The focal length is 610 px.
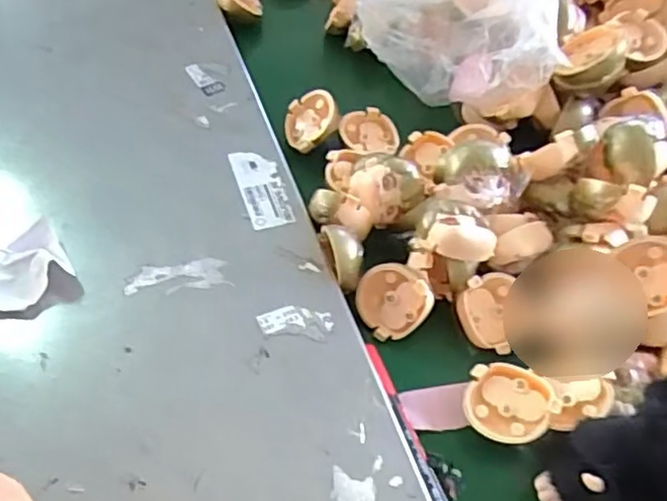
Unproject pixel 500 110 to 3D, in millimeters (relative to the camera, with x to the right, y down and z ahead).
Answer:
(126, -106, 510)

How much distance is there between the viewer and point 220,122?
49.5cm

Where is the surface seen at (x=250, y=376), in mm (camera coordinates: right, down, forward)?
(-50, 76, 361)

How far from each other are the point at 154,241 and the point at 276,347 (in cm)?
11.8

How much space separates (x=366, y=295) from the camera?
0.422 meters

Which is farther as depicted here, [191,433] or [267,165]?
[267,165]

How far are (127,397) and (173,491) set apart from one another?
0.064 m

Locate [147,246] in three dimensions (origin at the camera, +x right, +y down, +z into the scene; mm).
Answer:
(-129, -3, 414)

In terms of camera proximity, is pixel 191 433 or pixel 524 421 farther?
pixel 524 421

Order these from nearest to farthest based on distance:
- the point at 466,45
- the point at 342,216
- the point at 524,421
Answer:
the point at 524,421
the point at 342,216
the point at 466,45

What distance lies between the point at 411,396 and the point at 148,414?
0.548ft

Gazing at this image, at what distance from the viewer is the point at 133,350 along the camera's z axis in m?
0.363

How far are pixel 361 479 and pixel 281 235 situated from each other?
0.177 m

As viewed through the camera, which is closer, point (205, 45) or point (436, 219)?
point (436, 219)

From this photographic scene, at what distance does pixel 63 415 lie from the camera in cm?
33.5

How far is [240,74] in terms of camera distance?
53.6cm

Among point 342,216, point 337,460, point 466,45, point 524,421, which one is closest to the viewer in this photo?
point 337,460

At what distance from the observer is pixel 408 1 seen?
523 millimetres

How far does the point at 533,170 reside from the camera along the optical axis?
1.477 feet

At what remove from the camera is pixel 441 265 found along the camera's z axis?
0.417 meters

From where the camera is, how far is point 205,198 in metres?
0.447

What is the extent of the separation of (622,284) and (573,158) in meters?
0.094

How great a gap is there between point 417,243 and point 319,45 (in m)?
0.274
